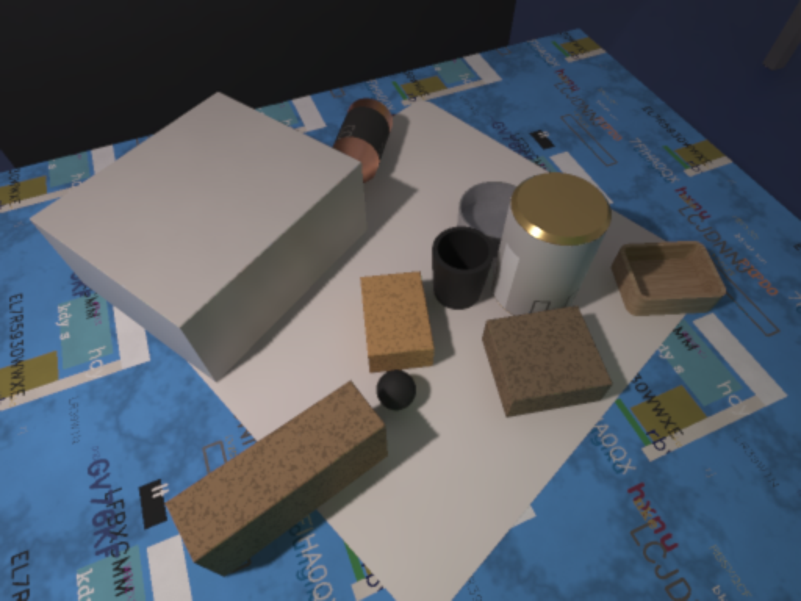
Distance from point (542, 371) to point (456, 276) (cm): 10 centimetres
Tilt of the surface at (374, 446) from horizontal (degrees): 90 deg
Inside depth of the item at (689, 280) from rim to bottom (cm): 2 centimetres
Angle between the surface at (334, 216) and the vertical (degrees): 0 deg
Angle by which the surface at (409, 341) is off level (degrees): 1 deg
